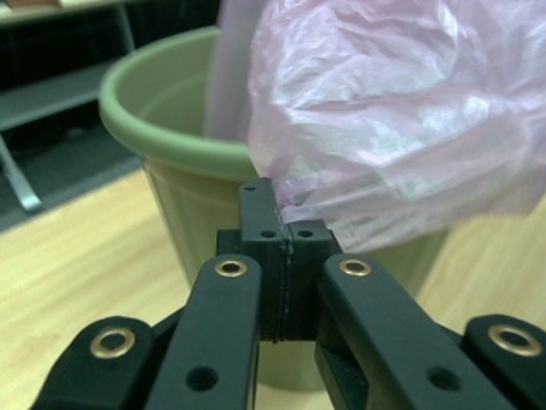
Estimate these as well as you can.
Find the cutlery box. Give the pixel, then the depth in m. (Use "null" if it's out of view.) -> null
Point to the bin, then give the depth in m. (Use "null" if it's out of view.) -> 161,110, 0.24m
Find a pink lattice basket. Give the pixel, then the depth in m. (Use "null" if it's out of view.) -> null
